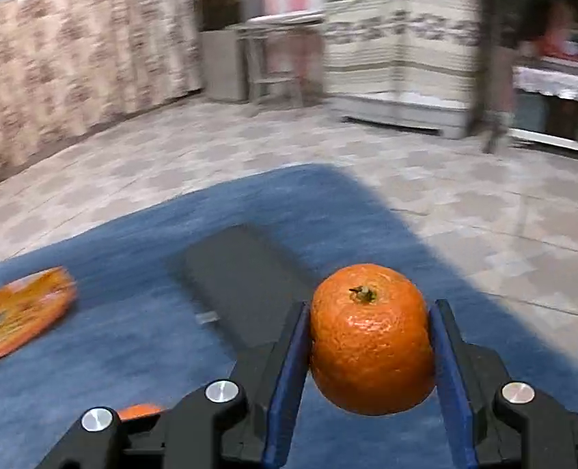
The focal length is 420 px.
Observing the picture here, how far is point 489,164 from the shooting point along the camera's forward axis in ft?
5.362

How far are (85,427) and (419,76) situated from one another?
2029 mm

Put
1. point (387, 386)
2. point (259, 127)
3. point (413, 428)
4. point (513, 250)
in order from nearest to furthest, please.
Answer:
point (387, 386)
point (413, 428)
point (513, 250)
point (259, 127)

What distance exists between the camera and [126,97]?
2556 mm

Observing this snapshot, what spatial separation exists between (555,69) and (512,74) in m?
0.238

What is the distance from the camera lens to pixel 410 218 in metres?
1.338

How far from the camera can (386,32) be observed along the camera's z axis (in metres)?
1.797

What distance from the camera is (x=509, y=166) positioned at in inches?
63.75

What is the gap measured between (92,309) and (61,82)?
2.398 metres

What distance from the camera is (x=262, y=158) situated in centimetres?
187.3

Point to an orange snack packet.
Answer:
(7, 319)

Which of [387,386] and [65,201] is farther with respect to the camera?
[65,201]

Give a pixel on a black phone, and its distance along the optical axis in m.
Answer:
[249,278], 0.315 m

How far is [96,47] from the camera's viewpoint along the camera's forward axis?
7.359 feet

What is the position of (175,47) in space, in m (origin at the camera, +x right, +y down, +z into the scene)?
(-0.833, -1.270, 2.675)

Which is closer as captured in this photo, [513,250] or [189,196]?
[189,196]

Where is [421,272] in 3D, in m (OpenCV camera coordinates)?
(0.104, 0.030, 0.321)

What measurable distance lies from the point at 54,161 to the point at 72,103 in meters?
0.389

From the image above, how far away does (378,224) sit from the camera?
380mm
